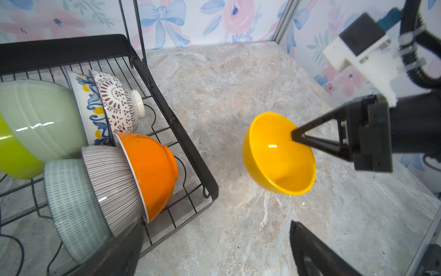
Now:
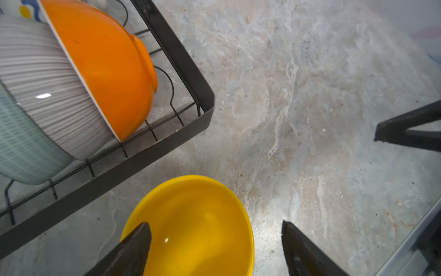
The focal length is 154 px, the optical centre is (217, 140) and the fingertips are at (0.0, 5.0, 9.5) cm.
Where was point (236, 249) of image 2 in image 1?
out of view
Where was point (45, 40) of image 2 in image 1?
[115, 157]
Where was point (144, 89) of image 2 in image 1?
[170, 183]
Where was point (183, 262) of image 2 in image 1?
out of view
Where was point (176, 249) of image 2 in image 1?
out of view
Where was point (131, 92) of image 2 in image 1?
[164, 190]
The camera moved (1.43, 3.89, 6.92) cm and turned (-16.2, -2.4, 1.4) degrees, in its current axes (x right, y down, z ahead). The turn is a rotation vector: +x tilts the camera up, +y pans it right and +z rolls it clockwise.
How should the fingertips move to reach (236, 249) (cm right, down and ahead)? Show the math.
In image 1: out of view, so can't triangulate
Estimated depth ≈ 14.9 cm
Right of the camera ≈ 1.9 cm
Down from the camera ≈ 9.9 cm
From the fingertips = (right, down, depth) - fingertips = (1.9, 9.9, 14.9) - (0.0, 5.0, 9.5) = (1.9, 4.9, 5.4) cm
Is that point where the fingertips would close? no
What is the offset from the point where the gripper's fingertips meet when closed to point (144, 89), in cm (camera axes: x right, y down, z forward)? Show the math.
In image 1: (170, 183)
Lens distortion: small, but non-square pixels can throw off triangulation
Estimated depth ≈ 13.4 cm
Right of the camera ≈ -6.3 cm
Down from the camera ≈ -4.1 cm
From the fingertips = (right, down, depth) - fingertips = (-6.3, -4.1, 13.4) - (0.0, 5.0, 9.5) = (-6.3, -9.1, 3.9) cm
Is that point where the fingertips would close? no
